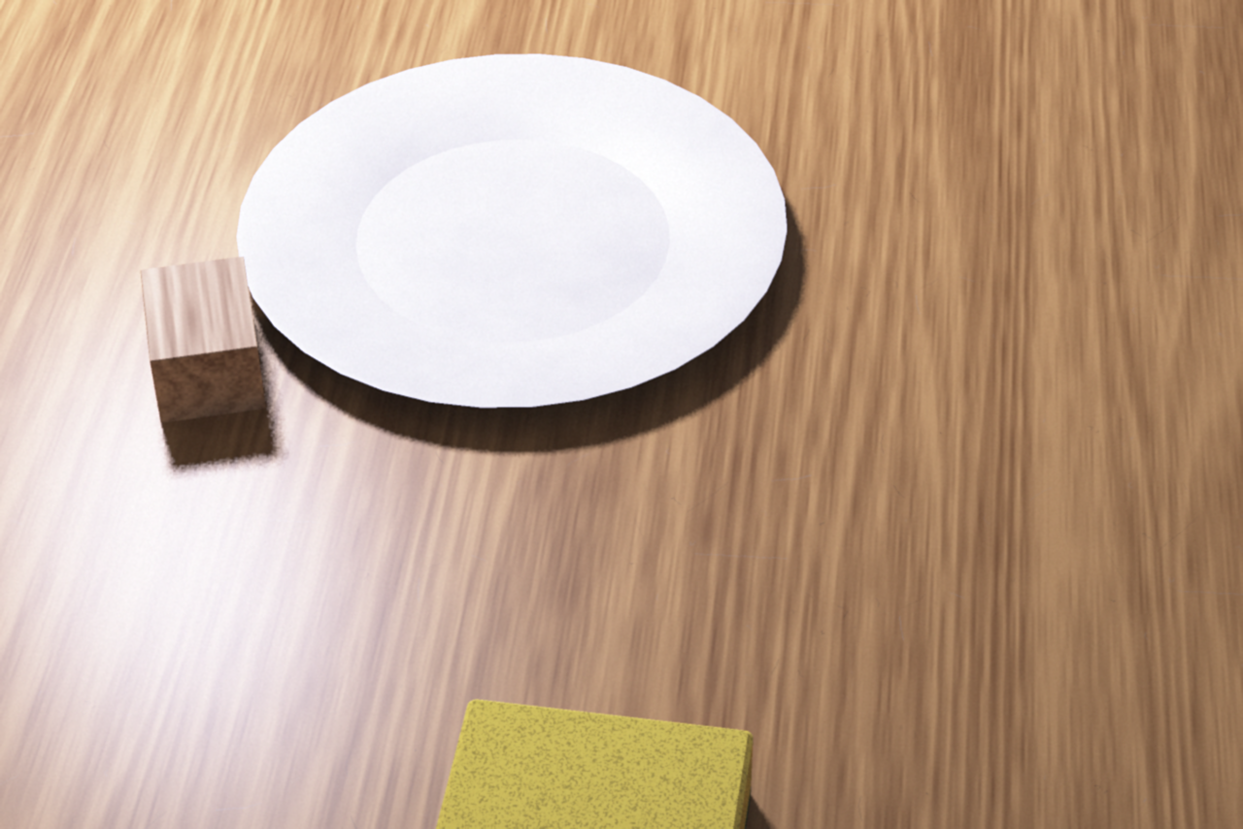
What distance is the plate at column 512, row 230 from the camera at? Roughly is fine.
1232 millimeters

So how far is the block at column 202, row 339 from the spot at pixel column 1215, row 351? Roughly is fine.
442 millimeters

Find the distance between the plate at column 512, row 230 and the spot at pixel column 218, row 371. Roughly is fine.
170 millimeters

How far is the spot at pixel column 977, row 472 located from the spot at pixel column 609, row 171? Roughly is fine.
252 millimeters

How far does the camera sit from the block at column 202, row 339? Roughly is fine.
1131 millimeters

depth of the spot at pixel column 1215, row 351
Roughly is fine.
1175 millimeters

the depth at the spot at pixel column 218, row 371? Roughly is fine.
1133 millimeters

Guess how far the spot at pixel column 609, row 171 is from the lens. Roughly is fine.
1263 millimeters

